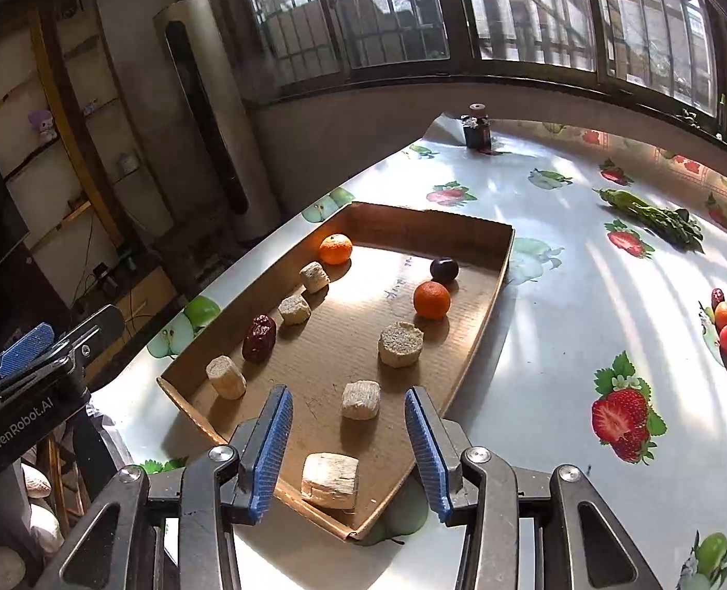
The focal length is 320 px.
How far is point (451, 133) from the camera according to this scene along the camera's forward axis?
0.628 meters

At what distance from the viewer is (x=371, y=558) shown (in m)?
0.138

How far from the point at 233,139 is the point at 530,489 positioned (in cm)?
198.6

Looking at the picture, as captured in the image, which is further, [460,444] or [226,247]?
[226,247]

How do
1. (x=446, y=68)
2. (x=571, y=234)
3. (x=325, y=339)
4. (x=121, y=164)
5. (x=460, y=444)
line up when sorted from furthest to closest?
1. (x=121, y=164)
2. (x=446, y=68)
3. (x=571, y=234)
4. (x=325, y=339)
5. (x=460, y=444)

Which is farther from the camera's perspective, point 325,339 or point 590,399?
point 325,339

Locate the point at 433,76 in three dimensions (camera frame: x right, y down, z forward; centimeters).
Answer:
(31.1, -93.3, 110.1)

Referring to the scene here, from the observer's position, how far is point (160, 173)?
1518 mm

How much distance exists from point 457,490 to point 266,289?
278 mm

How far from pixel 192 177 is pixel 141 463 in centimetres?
192.2

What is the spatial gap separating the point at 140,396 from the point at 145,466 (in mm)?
86

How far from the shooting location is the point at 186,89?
1.315 m

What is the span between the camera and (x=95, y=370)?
3.989 ft

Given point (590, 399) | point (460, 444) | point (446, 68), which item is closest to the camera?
point (460, 444)

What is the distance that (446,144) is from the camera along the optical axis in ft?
2.045

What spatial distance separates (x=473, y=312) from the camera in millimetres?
266

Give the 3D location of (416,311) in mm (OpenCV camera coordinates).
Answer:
(46, 15, 276)

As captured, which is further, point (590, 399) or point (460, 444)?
point (590, 399)

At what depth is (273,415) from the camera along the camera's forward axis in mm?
94

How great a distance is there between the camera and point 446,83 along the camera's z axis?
1095mm

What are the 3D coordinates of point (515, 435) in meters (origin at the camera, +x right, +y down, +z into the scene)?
(0.103, 0.092, 0.180)

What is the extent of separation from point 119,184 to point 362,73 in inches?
59.24

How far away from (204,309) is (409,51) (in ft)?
5.336
